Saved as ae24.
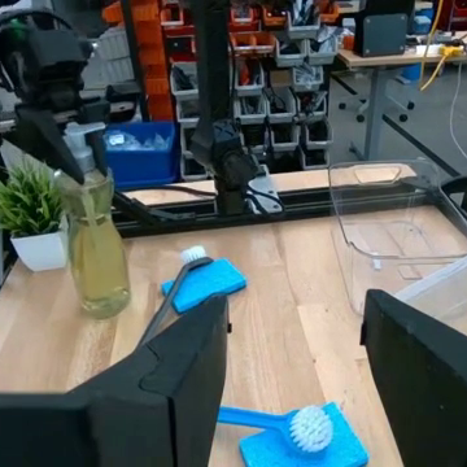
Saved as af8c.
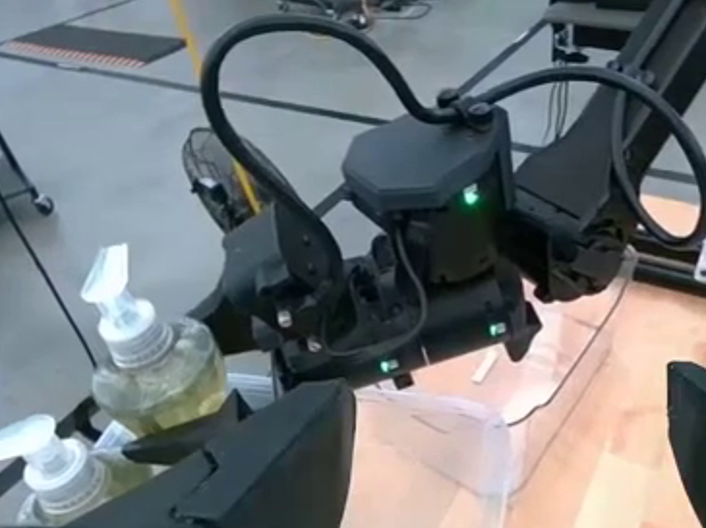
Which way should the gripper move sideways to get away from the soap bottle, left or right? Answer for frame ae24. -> Right.
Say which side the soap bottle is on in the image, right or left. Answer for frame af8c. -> Left.
